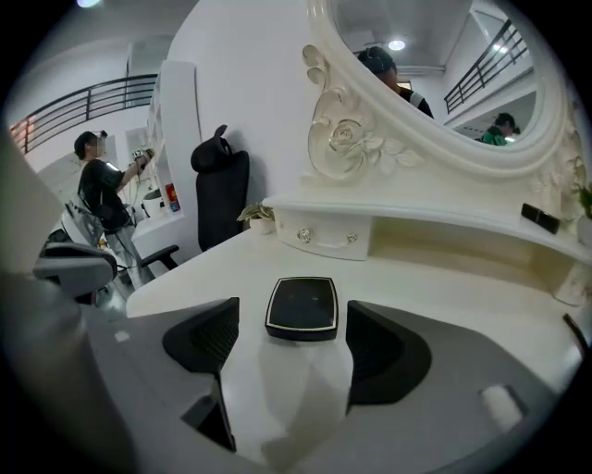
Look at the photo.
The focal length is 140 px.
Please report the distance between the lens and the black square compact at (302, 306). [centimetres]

12.1 centimetres

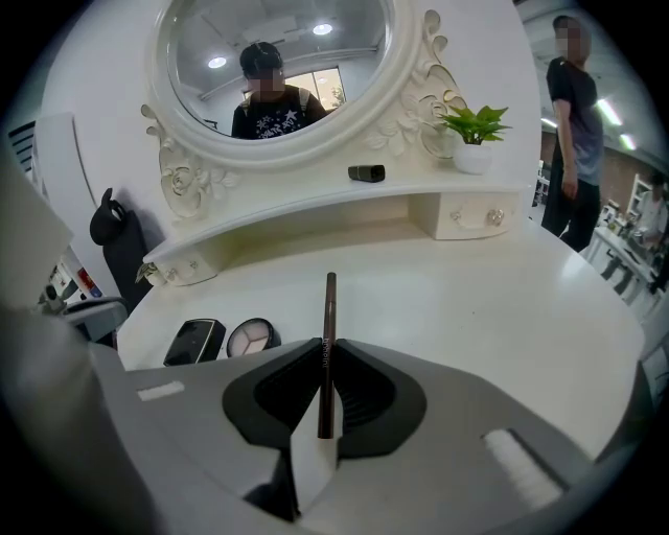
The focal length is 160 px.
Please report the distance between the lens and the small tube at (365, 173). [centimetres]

18.9 centimetres

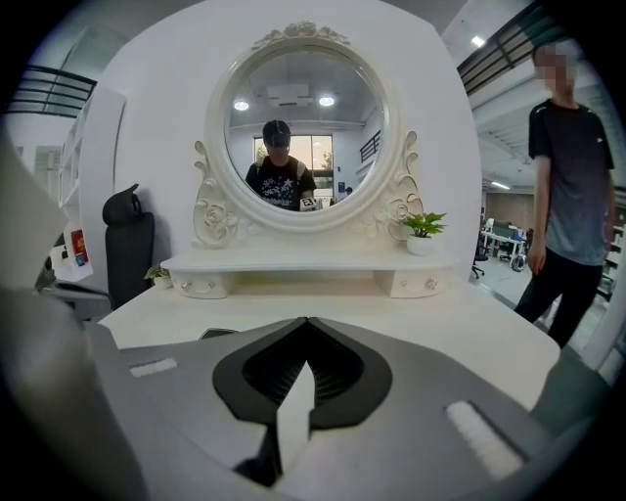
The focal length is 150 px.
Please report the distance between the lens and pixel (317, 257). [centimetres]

32.3 centimetres

